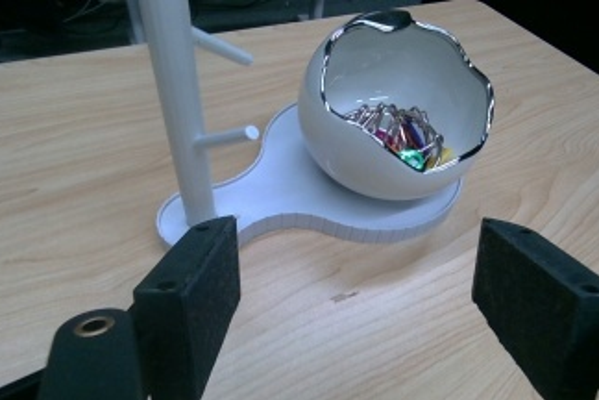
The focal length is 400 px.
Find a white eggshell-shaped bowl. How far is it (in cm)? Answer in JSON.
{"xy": [389, 60], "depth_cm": 31.6}
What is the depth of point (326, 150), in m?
0.259
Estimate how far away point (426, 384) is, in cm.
23.4
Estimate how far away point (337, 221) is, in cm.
28.5
